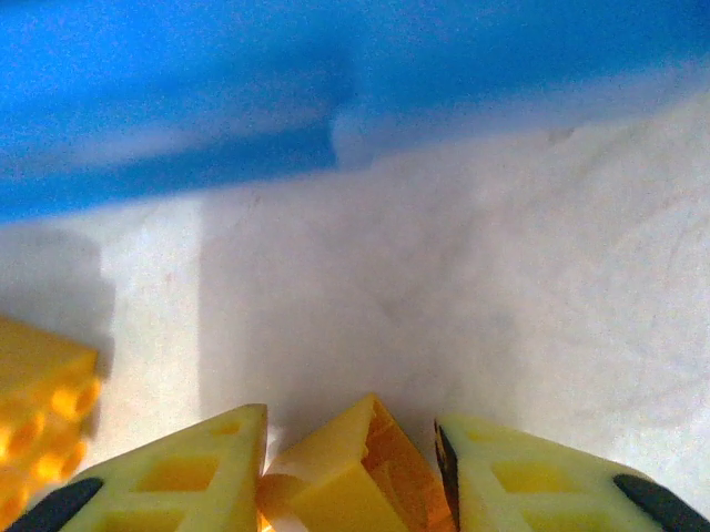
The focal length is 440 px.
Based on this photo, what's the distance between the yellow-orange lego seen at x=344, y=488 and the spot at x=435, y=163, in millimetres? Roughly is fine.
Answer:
~62 mm
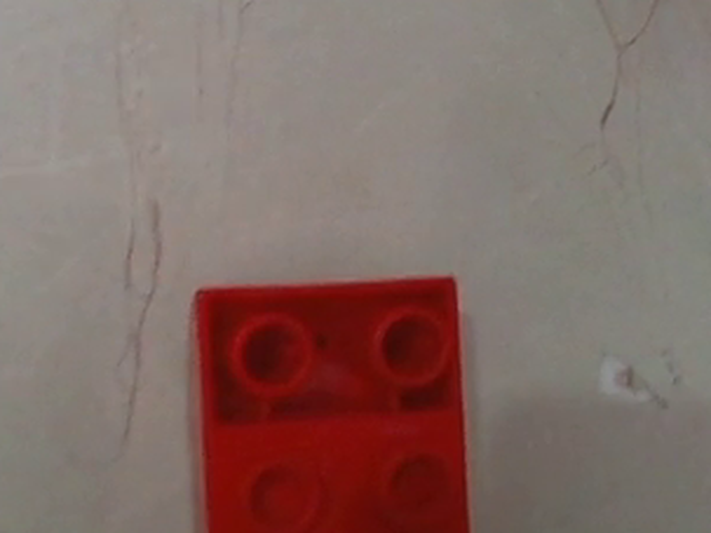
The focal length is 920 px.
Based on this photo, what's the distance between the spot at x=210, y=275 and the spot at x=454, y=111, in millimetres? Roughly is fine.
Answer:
~42 mm
